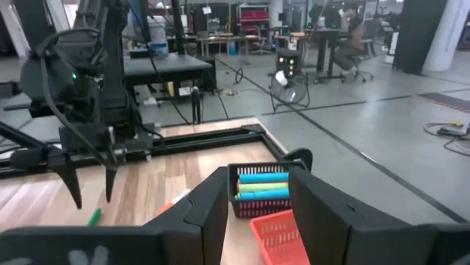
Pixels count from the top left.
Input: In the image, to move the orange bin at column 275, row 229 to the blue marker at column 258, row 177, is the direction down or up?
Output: Up
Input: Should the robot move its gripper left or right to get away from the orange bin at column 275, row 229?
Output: Left
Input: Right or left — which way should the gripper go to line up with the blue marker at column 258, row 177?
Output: Right
